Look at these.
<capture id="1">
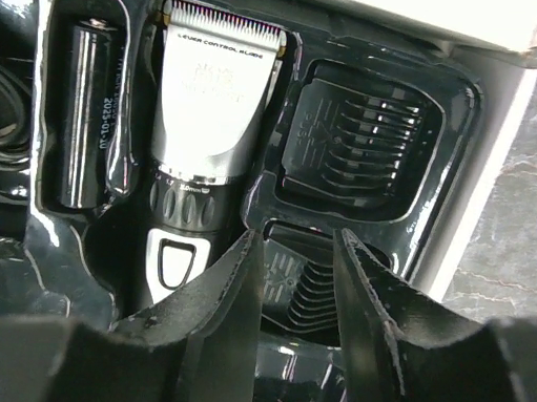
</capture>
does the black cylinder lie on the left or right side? left
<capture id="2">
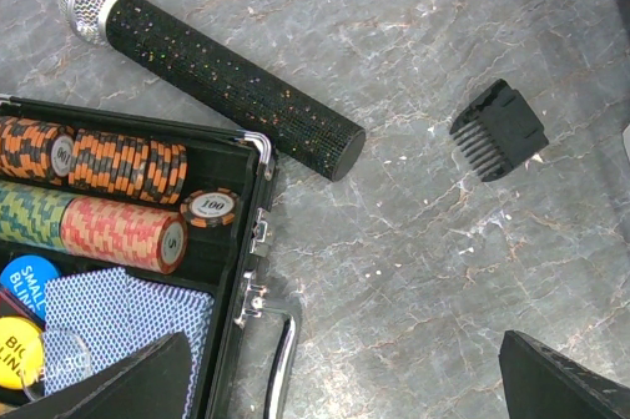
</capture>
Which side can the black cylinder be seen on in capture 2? left
